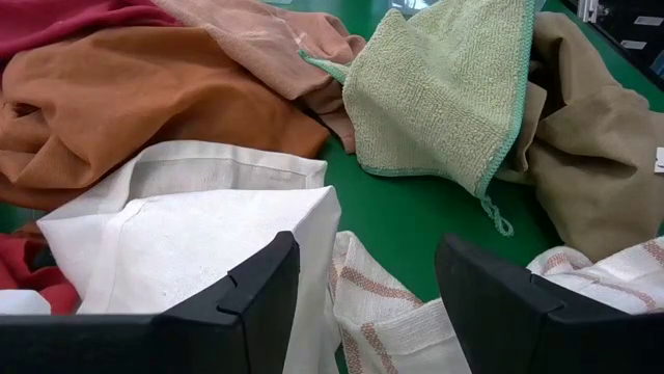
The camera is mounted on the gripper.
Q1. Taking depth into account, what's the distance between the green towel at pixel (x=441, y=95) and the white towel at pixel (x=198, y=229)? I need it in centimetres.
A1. My estimate is 15.7 cm.

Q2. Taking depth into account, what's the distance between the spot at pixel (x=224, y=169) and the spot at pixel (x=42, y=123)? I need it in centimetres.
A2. My estimate is 10.8 cm.

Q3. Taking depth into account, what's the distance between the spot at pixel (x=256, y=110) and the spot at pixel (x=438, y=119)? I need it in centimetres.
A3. My estimate is 12.8 cm.

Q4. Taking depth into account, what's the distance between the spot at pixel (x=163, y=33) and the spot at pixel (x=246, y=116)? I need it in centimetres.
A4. My estimate is 8.1 cm.

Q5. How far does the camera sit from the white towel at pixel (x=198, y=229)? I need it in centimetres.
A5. About 15.1 cm from the camera.

